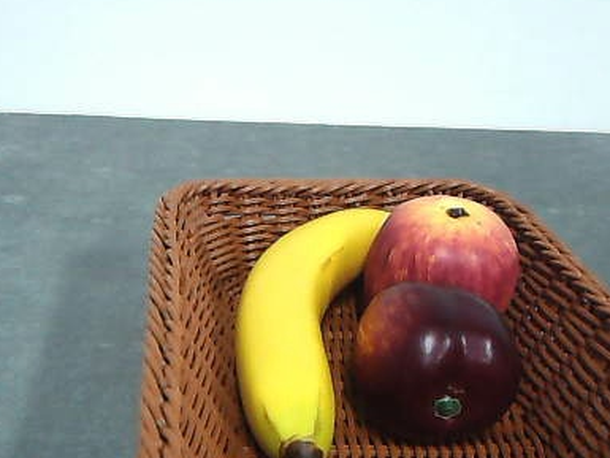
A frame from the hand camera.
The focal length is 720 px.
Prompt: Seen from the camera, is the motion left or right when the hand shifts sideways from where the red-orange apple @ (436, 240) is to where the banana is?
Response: Left

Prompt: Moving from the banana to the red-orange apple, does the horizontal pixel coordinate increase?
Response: Yes

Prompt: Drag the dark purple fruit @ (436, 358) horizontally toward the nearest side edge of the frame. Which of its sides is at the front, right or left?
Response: Right

